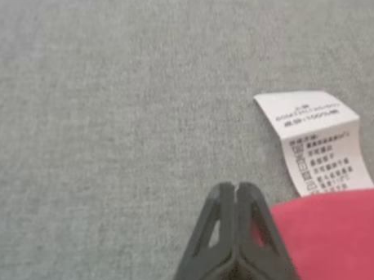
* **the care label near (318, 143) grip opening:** 1.0 in
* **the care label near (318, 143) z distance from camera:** 5.0 in
